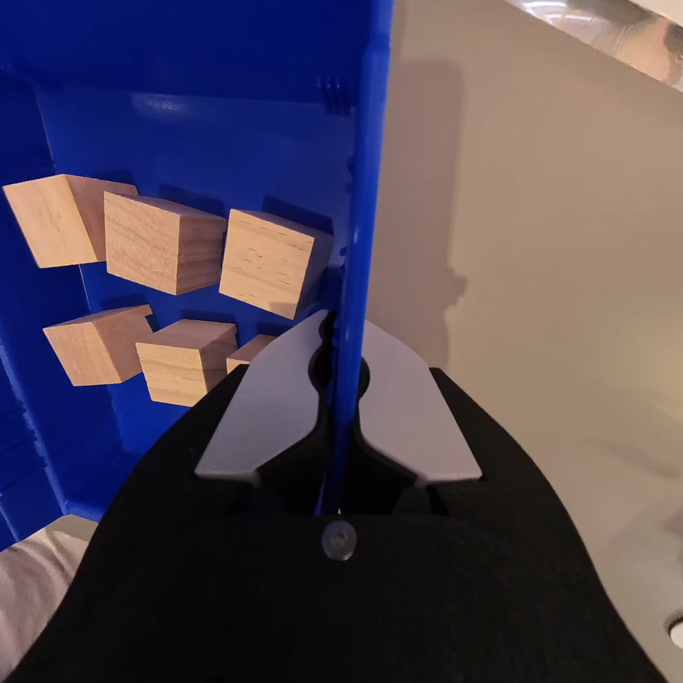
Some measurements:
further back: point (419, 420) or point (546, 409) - point (546, 409)
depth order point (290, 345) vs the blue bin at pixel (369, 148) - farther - point (290, 345)
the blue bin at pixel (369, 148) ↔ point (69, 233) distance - 16 cm
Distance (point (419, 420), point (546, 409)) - 16 cm
